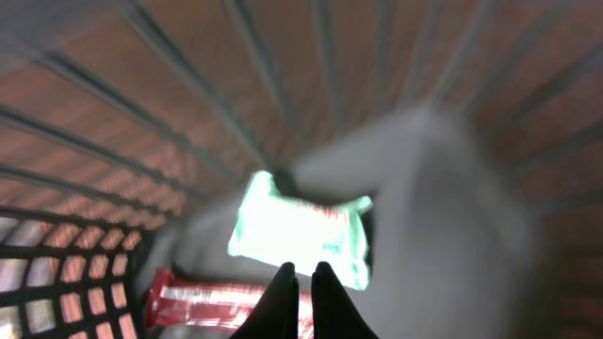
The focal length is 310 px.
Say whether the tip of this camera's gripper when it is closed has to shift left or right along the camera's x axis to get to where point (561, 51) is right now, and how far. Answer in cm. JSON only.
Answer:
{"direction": "right", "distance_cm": 14.3}

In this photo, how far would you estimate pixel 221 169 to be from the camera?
0.846ft

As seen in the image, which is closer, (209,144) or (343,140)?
(209,144)

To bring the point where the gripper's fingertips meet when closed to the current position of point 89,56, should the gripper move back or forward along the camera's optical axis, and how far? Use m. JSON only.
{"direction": "forward", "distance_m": 0.030}

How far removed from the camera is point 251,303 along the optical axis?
0.29 meters

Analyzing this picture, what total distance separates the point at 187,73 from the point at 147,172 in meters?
0.10

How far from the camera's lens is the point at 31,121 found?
0.14 metres

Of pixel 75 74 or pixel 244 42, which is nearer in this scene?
pixel 75 74

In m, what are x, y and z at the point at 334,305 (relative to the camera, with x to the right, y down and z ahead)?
(0.007, 0.029, 0.065)

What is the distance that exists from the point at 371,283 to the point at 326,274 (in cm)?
22.2

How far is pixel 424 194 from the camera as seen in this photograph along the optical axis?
0.973 ft

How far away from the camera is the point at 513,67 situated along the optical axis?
0.655 ft

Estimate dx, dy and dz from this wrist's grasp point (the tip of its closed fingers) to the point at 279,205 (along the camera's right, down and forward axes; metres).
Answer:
(-0.022, 0.000, 0.195)

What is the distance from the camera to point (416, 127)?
12.24 inches

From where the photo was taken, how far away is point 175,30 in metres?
0.13

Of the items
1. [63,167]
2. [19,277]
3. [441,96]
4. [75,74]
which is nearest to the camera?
[75,74]

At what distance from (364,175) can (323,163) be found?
0.139 ft

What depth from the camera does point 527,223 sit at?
268 millimetres

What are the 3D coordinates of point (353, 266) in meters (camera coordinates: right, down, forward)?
(0.046, 0.088, 0.278)

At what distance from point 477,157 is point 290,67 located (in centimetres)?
20.2

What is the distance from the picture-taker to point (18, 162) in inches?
6.20

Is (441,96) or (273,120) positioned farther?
(441,96)

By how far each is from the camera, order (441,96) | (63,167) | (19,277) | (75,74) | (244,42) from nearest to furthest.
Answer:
(75,74)
(244,42)
(63,167)
(19,277)
(441,96)

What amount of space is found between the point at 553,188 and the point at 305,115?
0.645 feet

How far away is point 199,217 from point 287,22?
8.74 inches

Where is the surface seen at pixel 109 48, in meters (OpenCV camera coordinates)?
(-0.081, -0.051, 0.127)

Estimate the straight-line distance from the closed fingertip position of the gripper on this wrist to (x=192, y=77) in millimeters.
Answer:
119
